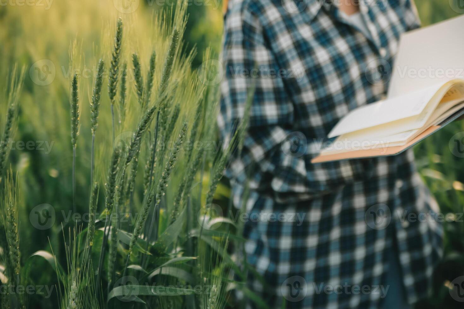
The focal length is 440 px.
Query: Depth of the green wheat stalk seen at (74, 131) from the viewer in cm? No need to be exact.
Result: about 57 cm
Query: How long is it, the white page seen at (385, 111) in cm? No need to be exact.
Result: about 21 cm
Query: Depth of the white page seen at (385, 111) from the viewer in cm? No need to be exact.
Result: about 72 cm
